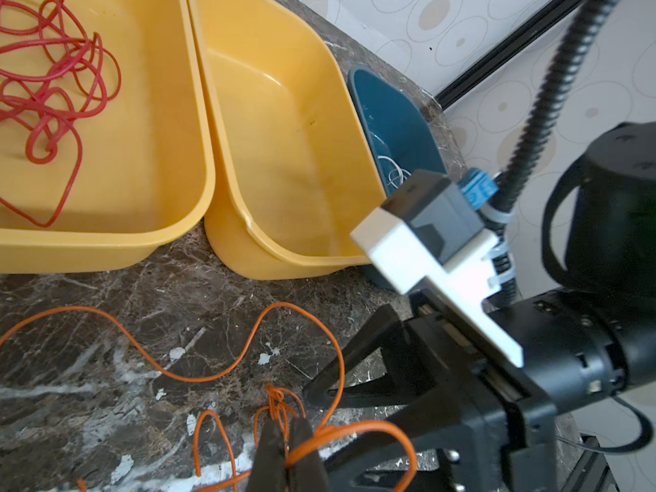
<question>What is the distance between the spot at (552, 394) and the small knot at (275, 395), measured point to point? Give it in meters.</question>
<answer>0.154</answer>
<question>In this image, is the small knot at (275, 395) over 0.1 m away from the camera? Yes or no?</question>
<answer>yes</answer>
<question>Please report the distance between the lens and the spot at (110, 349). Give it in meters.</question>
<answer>0.160</answer>
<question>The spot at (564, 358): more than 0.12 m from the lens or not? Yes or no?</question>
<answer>yes</answer>
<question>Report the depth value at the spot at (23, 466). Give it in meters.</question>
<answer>0.120</answer>
